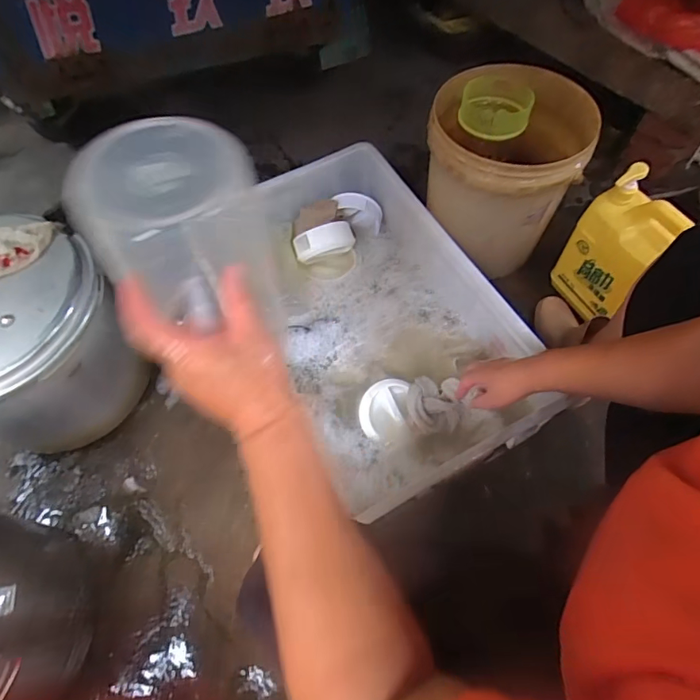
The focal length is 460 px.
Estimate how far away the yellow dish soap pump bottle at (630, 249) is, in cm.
87.6
